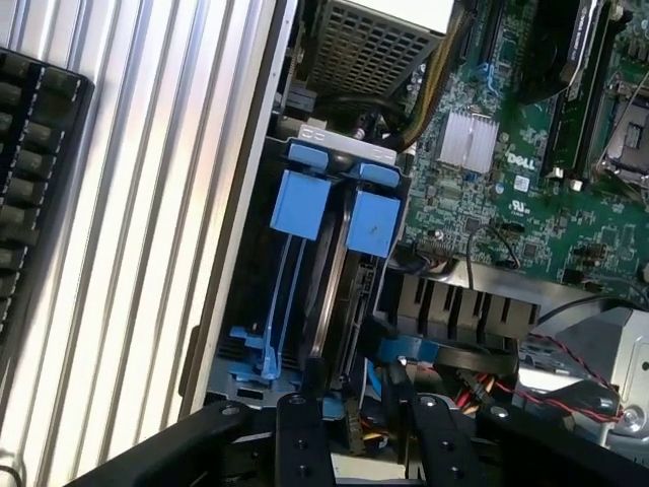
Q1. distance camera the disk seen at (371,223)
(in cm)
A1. around 17.7 centimetres

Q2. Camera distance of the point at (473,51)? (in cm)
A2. around 32.6 centimetres

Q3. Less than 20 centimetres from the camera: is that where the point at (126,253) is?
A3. no

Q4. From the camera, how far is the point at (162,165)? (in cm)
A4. around 31.7 centimetres

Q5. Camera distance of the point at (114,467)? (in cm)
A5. around 7.7 centimetres

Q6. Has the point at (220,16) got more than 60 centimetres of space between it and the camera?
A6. no

